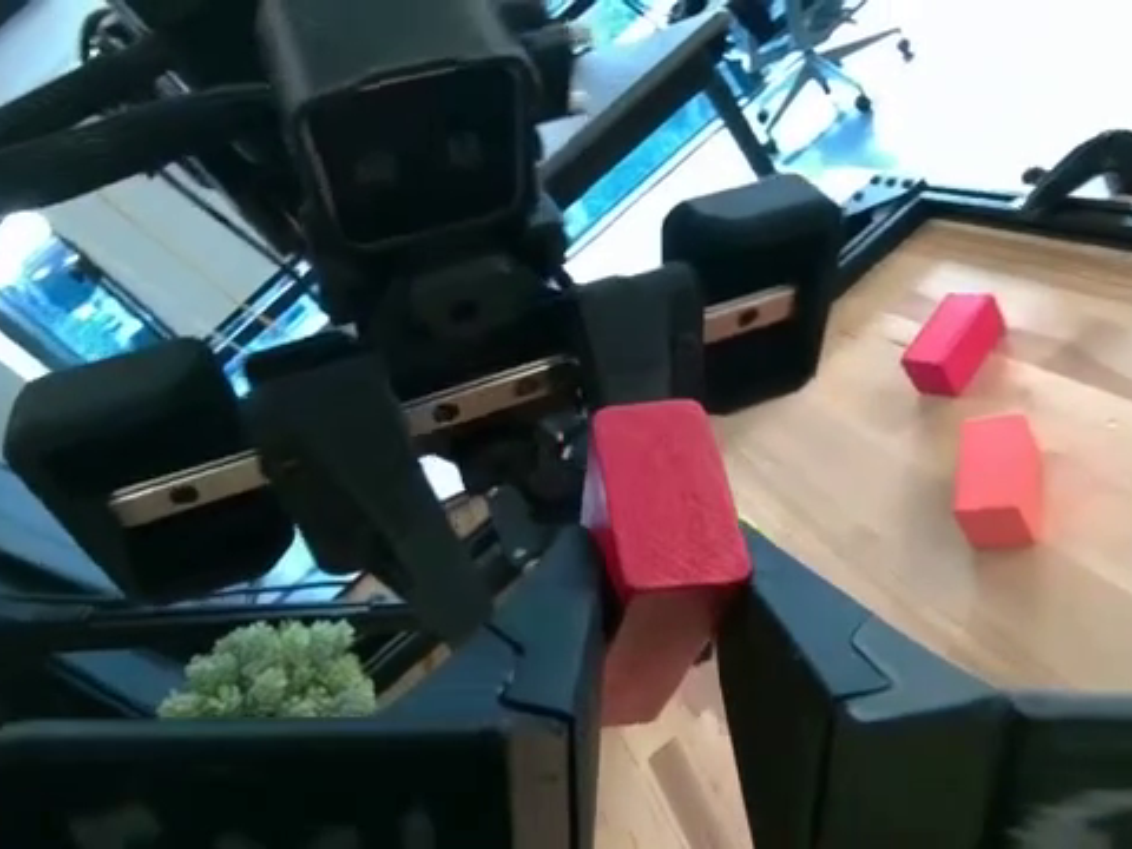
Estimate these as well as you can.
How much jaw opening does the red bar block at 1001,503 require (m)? 0.039
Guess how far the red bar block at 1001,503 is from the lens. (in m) 0.357
